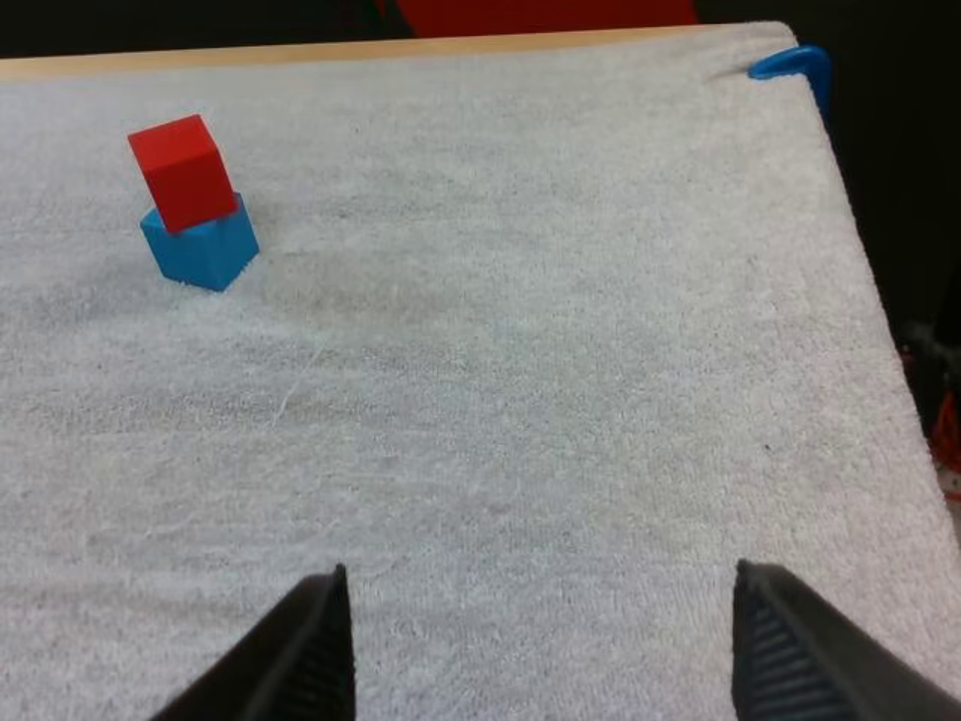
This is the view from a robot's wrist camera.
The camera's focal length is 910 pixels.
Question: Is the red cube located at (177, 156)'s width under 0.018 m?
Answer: no

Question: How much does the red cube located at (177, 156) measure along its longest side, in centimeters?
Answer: 5.4 cm

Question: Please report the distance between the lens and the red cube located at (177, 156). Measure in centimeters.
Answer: 47.1 cm

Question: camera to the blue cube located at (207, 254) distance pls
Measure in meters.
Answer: 0.498 m

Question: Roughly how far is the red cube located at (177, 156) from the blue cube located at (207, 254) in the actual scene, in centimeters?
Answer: 5.4 cm

